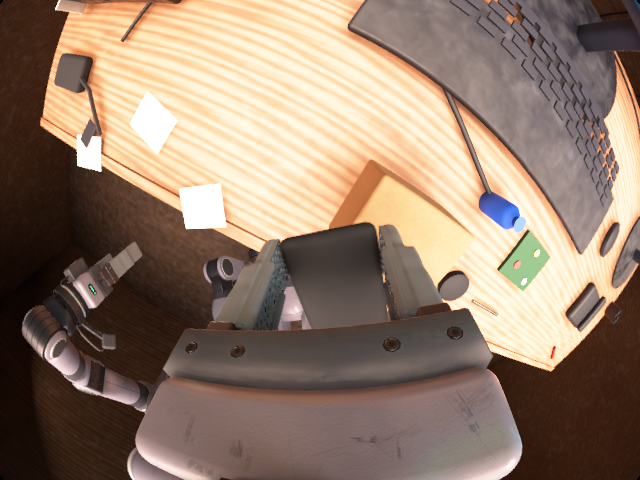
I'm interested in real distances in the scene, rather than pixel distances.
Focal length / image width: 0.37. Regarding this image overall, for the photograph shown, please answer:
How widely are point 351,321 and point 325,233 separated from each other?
0.234ft

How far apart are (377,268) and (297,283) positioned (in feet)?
0.170

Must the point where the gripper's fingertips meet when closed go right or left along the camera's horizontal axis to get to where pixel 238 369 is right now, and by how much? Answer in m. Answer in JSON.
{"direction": "left", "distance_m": 0.029}

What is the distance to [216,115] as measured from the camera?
370 millimetres

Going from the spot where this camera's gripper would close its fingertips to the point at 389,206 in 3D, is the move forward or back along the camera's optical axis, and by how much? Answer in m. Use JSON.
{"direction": "forward", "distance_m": 0.096}

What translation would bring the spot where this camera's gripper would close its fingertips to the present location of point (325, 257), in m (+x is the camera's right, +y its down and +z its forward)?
(-0.004, 0.003, -0.012)

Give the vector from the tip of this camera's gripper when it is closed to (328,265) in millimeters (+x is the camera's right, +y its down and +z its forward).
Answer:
(-2, 8, -9)

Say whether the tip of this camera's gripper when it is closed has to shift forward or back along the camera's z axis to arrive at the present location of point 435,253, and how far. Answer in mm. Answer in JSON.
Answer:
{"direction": "forward", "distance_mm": 119}

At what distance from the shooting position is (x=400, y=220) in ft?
0.838

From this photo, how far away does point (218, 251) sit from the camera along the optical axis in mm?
1393

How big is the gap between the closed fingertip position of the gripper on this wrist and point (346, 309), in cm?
4.3

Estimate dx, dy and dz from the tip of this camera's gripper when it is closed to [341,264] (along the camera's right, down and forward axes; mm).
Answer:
(6, 8, -10)

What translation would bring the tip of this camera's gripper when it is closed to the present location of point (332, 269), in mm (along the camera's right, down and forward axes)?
(0, 11, -8)

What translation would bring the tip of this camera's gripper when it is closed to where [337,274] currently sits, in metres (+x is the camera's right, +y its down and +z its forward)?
(0.003, 0.014, -0.006)

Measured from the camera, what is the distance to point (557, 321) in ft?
1.914

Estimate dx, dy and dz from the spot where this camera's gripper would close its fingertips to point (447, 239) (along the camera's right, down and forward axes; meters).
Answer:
(0.147, -0.008, 0.109)

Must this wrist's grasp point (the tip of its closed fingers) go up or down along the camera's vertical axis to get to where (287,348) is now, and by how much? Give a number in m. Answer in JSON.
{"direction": "down", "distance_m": 0.023}

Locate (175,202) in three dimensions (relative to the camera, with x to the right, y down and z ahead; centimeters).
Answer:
(-31.1, -8.1, 44.6)

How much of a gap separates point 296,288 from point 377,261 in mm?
55

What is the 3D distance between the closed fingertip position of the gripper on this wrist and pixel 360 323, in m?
0.060
